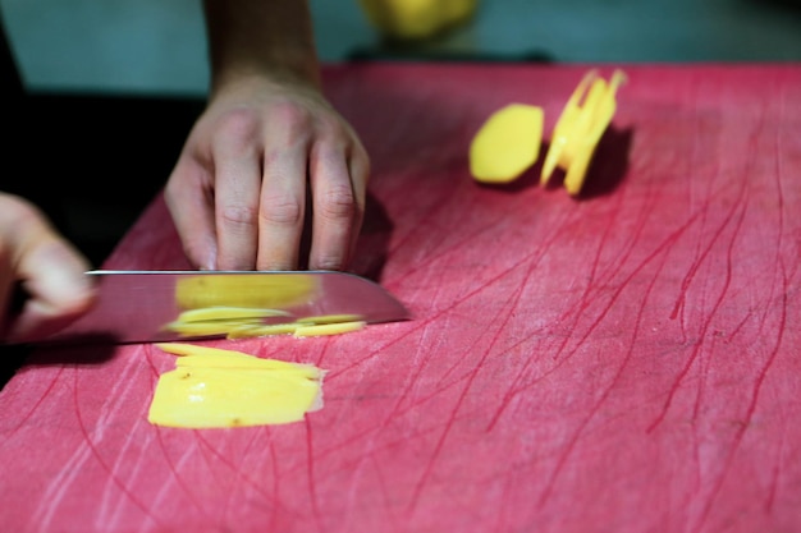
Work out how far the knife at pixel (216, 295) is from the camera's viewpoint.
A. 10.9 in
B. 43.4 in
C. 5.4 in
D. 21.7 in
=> D
